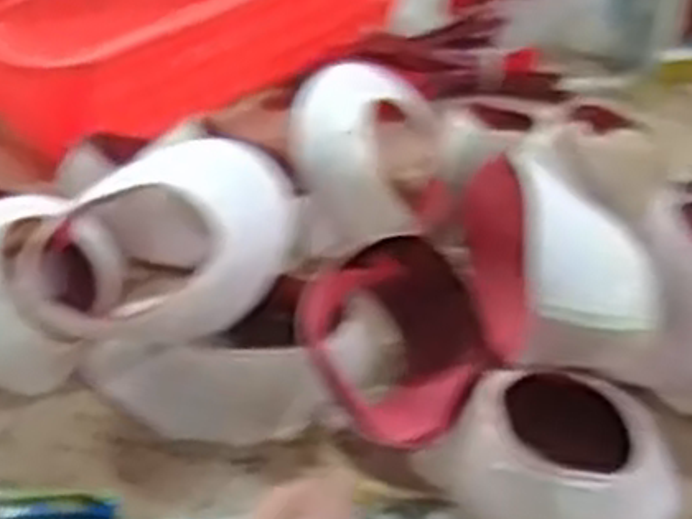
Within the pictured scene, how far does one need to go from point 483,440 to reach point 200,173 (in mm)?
216

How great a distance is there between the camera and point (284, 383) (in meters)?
0.657

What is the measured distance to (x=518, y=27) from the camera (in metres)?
1.016

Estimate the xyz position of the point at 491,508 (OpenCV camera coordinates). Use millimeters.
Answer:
(66, 116, 577)

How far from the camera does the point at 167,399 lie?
2.154ft

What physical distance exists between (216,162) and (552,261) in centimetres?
19.6

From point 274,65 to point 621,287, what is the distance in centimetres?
38.4

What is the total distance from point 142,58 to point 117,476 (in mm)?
320

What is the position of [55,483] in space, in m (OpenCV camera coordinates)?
(-0.153, 0.119, 0.610)

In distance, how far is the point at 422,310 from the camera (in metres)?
0.667

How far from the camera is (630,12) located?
981 millimetres

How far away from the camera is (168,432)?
653mm

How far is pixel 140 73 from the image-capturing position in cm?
81.6

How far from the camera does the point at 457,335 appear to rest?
672 mm

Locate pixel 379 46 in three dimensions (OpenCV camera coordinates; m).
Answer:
(0.025, -0.164, 0.920)

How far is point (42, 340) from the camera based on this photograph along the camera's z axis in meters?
0.602

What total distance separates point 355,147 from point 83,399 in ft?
0.763

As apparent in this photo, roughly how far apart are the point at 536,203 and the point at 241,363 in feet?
0.592
